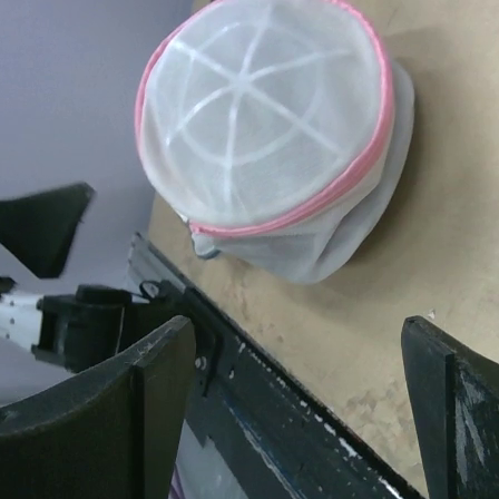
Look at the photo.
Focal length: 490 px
### From the wrist camera view, how far is the laundry bag at 275,99 from the fingertips?
Around 150 millimetres.

